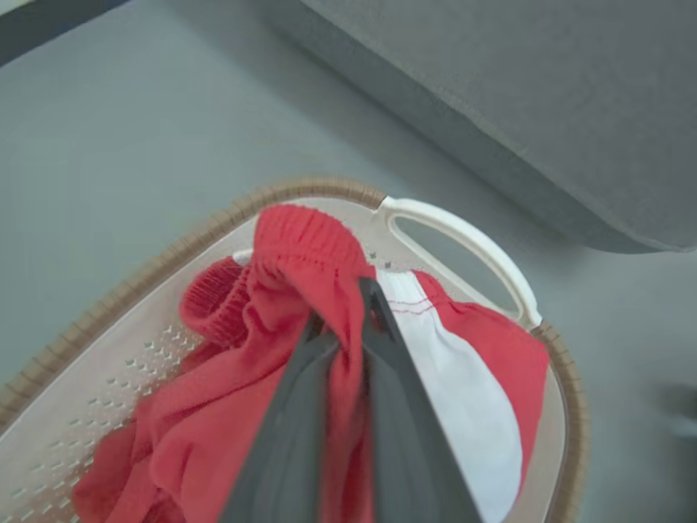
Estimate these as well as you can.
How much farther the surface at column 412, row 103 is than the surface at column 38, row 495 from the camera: 14.2cm.
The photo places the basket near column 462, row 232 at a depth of 19.0cm.
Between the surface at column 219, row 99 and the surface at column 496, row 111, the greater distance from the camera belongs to the surface at column 219, row 99.
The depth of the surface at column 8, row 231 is 28.2cm.
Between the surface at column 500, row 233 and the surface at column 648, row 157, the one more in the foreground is the surface at column 648, row 157.
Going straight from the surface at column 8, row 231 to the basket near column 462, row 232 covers 35.6cm.
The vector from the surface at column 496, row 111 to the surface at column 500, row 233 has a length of 15.6cm.
